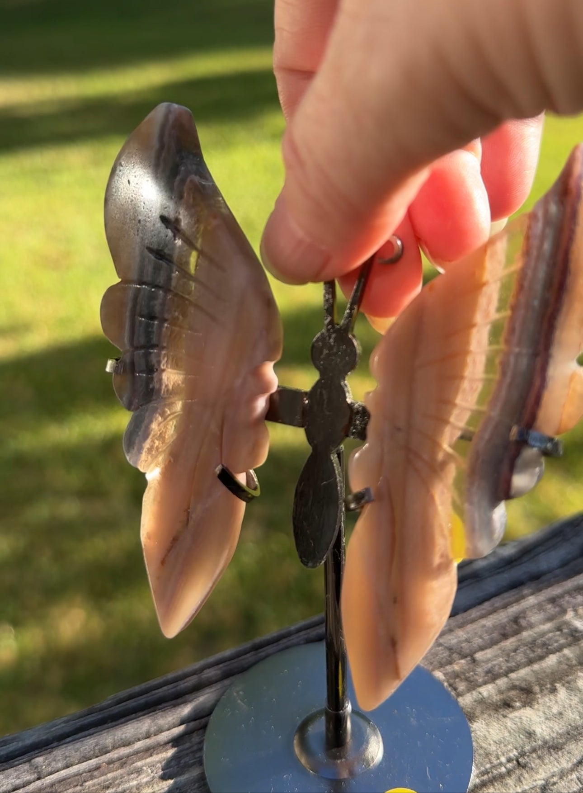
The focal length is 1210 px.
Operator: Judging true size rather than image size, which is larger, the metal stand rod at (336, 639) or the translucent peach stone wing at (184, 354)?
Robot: the translucent peach stone wing
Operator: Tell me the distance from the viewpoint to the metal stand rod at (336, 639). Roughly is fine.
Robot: 10 in
